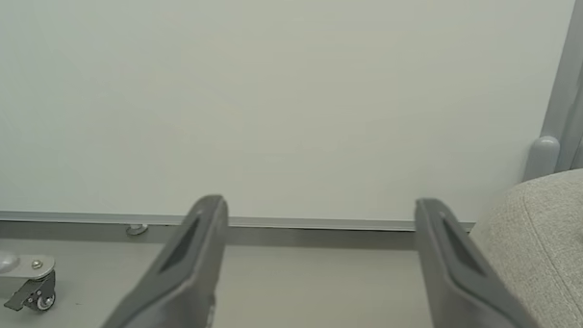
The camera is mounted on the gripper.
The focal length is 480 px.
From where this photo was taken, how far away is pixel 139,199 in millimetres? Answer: 789
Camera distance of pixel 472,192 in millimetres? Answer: 721
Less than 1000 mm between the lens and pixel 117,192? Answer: Yes
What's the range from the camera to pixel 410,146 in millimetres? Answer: 690
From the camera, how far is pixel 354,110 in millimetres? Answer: 670
